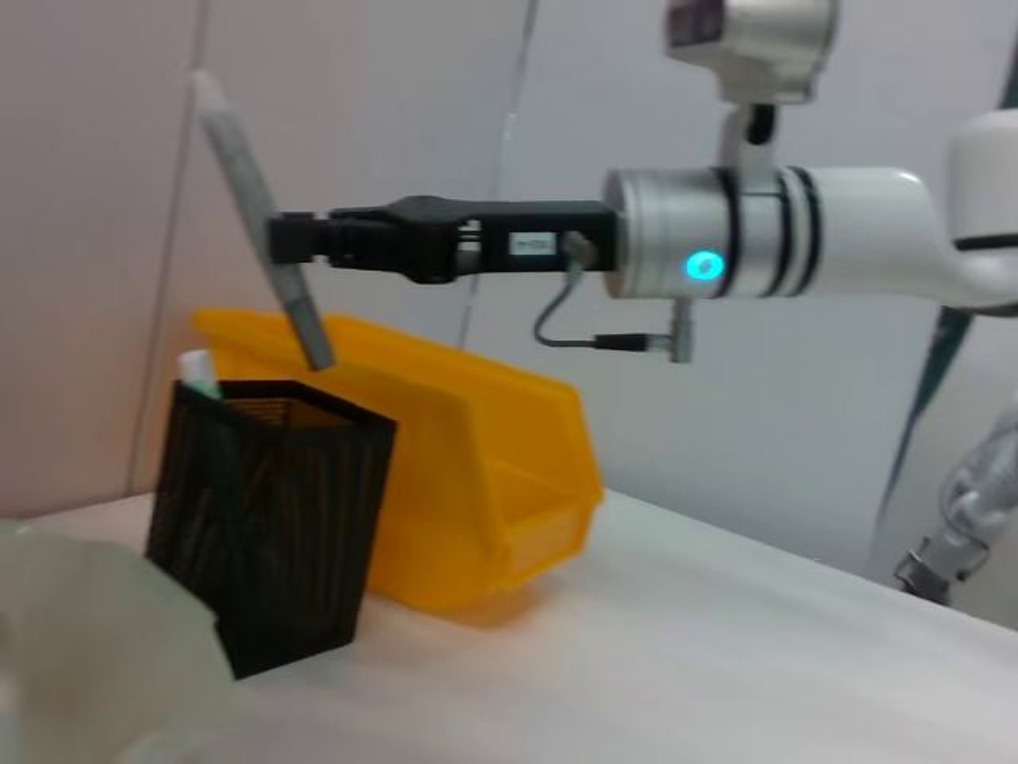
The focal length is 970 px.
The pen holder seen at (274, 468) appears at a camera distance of 15.3 in.
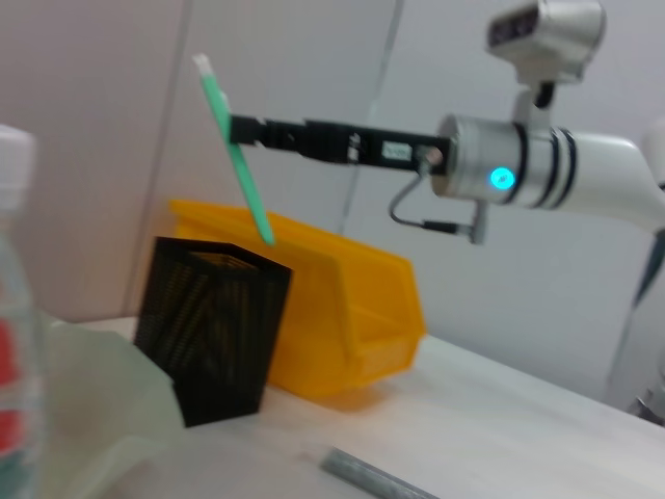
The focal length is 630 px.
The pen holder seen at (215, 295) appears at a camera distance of 15.8 in.
